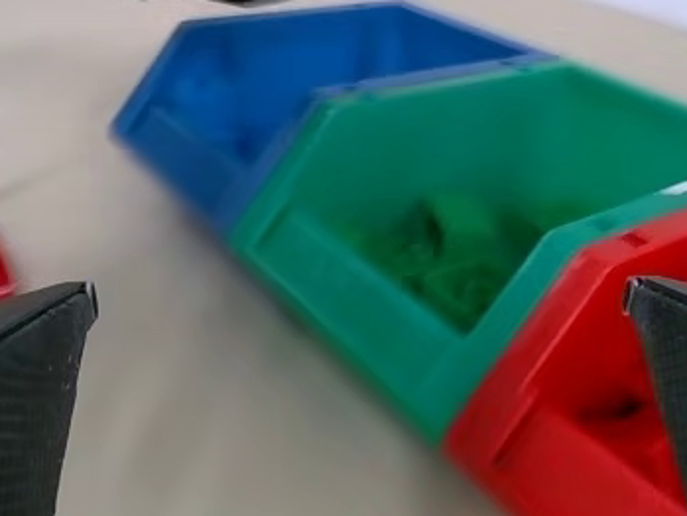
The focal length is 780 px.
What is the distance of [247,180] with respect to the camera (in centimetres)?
29.6

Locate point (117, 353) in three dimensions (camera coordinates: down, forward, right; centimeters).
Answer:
(3.3, 27.3, -8.0)

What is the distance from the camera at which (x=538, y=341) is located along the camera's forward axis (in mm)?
206

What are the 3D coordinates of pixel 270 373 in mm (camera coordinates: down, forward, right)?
(39, 268, -25)

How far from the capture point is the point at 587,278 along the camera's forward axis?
0.21 metres

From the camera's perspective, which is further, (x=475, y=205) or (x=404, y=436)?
(x=475, y=205)

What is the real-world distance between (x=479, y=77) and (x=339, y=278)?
12.2 centimetres

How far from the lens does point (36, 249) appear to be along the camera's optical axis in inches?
12.91

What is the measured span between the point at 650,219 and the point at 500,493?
9.1cm

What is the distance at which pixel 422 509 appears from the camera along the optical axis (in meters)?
0.22

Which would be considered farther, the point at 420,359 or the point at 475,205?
the point at 475,205

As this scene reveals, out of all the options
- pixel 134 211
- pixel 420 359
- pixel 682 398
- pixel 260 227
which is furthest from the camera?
pixel 134 211

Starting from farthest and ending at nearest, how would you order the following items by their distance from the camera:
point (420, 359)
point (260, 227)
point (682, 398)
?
point (260, 227)
point (420, 359)
point (682, 398)

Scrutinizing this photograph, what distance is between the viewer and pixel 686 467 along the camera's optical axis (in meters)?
0.09

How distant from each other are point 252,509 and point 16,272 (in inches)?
6.12

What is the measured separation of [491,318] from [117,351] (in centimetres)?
13.4

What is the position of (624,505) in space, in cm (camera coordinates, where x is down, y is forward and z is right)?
(5.8, 18.5, 6.6)

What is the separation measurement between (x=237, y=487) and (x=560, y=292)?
0.11 meters

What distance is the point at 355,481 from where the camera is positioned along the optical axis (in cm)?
22.9

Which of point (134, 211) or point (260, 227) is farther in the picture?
point (134, 211)

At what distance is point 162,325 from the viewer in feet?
0.94

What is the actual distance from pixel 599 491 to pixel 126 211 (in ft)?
0.81

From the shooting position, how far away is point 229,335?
0.934ft
